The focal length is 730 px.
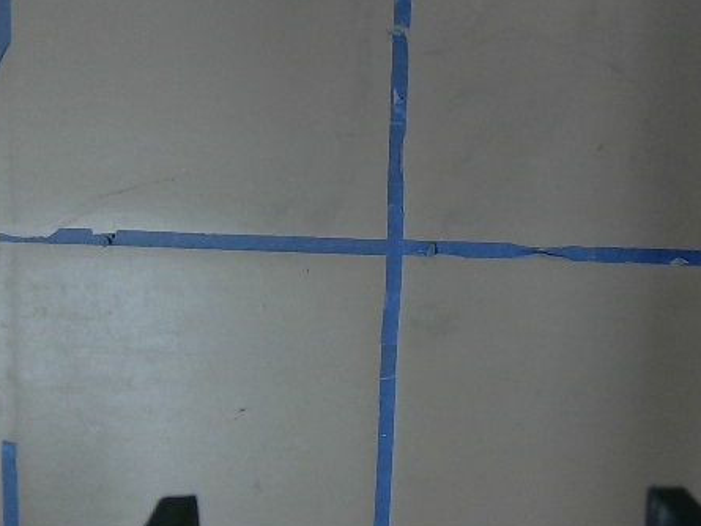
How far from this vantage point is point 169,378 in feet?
1.563

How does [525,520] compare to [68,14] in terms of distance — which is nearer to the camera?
[68,14]

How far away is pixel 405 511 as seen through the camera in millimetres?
485

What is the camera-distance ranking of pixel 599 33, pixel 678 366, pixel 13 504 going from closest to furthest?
pixel 599 33
pixel 678 366
pixel 13 504

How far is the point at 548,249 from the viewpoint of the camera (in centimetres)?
45.4

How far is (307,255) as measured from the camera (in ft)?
1.510

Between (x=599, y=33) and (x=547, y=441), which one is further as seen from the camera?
(x=547, y=441)

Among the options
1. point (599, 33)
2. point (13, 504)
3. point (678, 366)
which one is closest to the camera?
point (599, 33)

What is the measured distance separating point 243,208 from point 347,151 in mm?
74

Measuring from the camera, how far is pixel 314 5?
0.436 m

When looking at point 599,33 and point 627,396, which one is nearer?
point 599,33

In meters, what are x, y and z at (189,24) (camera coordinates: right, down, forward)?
(-0.098, -0.145, 0.440)

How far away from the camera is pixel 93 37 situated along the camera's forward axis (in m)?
0.444

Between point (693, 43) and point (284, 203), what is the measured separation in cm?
26.8

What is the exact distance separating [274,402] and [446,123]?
209 millimetres

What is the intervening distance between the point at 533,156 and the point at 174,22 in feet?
0.768

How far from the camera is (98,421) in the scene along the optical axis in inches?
19.01

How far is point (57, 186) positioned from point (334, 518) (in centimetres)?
27.9

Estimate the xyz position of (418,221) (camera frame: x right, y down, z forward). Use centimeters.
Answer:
(4.2, -2.6, 45.4)

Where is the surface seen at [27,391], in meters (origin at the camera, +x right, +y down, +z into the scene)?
(-0.210, 0.083, 0.481)

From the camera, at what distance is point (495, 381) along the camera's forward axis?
469 mm

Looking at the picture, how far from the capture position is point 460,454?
0.477 meters

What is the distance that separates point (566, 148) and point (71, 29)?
31.1cm
